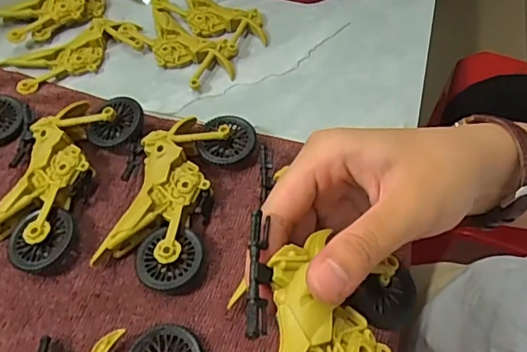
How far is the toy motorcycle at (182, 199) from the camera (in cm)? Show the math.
Endpoints: (221, 116), (150, 289)
True span ≈ 11.3 cm
Span in pixels = √((221 − 150)² + (289 − 116)²) = 187 px
Focal length ≈ 530 px
Distance = focal length × true span / span in pixels = 530 × 11.3 / 187 = 32.0 cm
